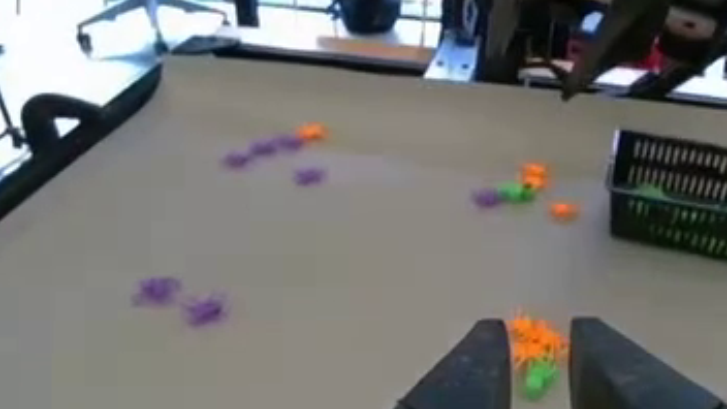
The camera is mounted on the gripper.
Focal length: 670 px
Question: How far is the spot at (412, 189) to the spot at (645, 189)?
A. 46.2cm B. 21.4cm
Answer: B. 21.4cm

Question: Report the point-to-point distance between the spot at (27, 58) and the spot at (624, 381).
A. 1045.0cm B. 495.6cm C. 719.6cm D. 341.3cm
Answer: D. 341.3cm

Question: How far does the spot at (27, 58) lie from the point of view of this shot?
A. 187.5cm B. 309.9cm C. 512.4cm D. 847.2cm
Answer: B. 309.9cm

